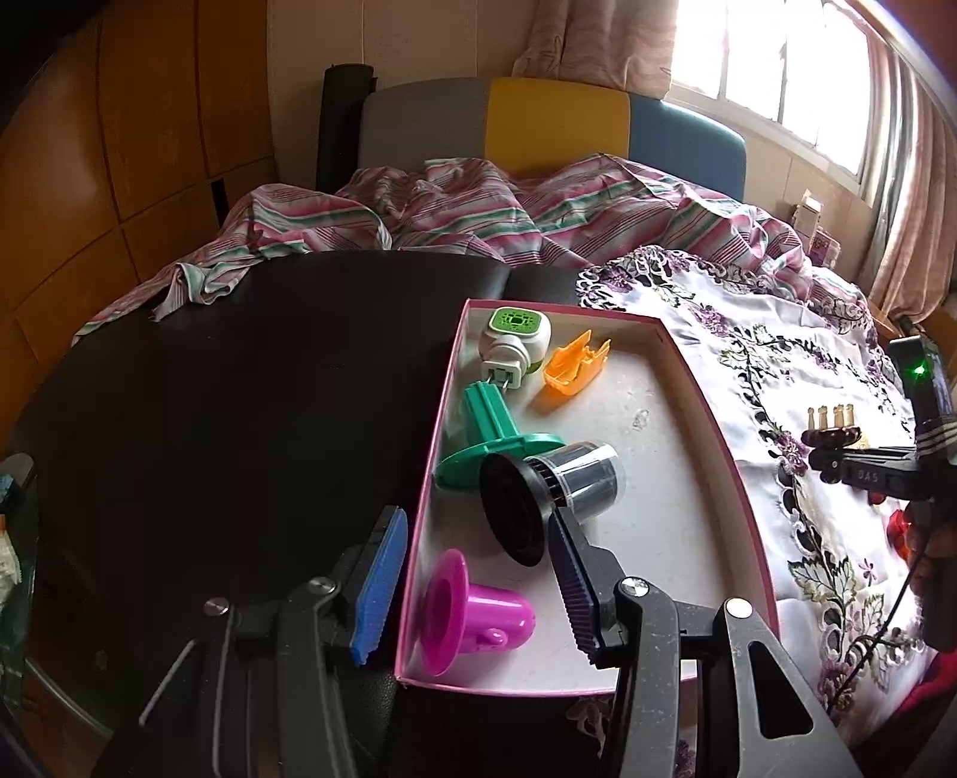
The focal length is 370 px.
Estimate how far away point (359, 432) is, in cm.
25.7
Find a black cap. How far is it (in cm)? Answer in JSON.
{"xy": [516, 495], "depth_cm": 17.0}
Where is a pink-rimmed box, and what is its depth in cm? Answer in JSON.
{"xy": [682, 528], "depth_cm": 19.7}
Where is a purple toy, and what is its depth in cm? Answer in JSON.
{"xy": [466, 617], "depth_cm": 11.8}
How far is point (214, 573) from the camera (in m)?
0.173
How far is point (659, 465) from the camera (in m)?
0.231
